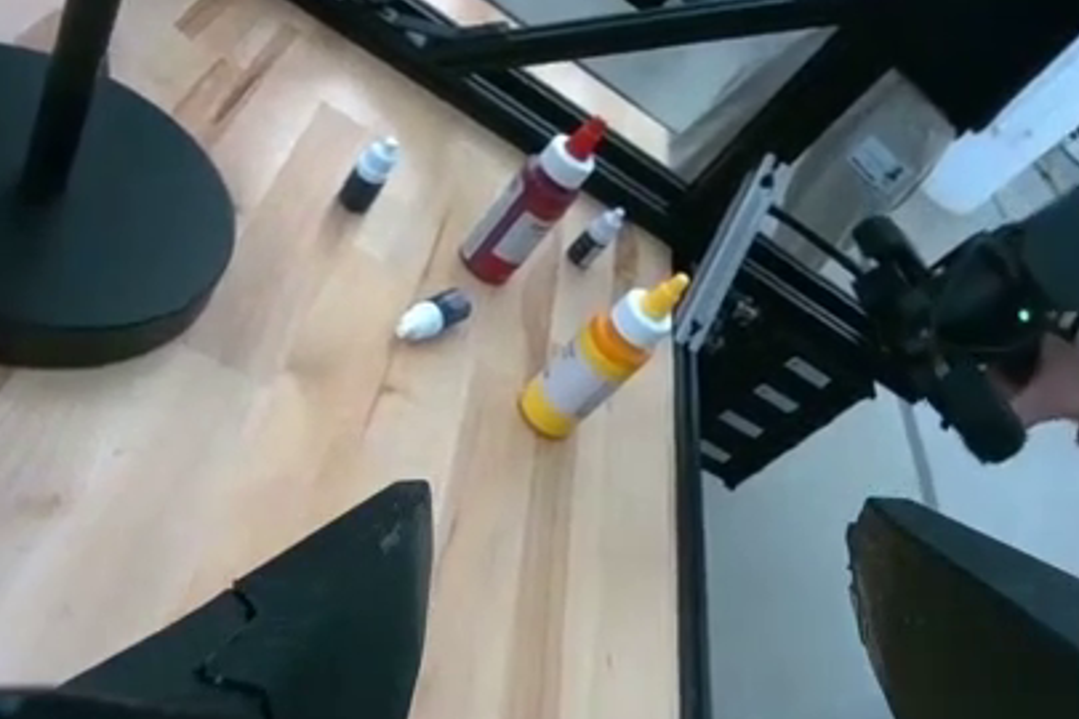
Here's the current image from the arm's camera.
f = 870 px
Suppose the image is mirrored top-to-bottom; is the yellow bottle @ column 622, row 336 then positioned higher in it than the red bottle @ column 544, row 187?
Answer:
yes
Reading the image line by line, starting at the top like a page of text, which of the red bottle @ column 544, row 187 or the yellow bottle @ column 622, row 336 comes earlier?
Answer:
the red bottle
